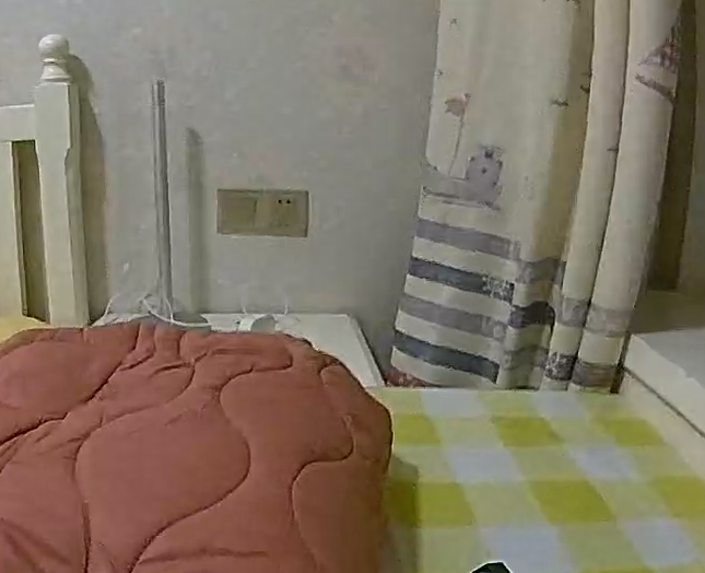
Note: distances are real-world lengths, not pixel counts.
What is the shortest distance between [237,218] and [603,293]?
0.79 m

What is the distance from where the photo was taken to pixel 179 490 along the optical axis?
0.27 metres

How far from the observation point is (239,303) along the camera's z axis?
51.69 inches

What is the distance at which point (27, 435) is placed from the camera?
29.7 cm

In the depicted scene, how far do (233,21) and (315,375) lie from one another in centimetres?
96.8

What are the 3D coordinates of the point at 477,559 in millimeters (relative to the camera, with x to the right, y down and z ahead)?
(84, 164, 393)

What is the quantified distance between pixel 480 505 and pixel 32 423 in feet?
1.00

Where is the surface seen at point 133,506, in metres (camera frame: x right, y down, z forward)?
(-0.089, 0.091, 0.259)

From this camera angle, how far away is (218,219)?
1269 millimetres

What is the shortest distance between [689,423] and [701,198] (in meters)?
0.41

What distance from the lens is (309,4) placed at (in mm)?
1192

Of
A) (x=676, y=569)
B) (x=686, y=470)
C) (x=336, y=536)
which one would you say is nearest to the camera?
(x=336, y=536)

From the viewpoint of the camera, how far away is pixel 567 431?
22.69 inches

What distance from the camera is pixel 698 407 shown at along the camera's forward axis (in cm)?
52.8

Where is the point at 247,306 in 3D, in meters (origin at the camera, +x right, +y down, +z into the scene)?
(-0.206, 0.039, 1.319)

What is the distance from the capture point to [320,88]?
1.24m

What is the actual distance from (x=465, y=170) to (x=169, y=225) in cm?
57.6

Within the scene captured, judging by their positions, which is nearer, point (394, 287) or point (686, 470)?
point (686, 470)

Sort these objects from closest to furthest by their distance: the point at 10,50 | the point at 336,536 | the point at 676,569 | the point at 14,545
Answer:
1. the point at 14,545
2. the point at 336,536
3. the point at 676,569
4. the point at 10,50

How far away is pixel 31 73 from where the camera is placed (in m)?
1.14

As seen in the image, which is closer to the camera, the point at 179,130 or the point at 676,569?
the point at 676,569

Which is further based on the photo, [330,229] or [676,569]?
[330,229]

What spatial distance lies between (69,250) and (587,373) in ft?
3.09
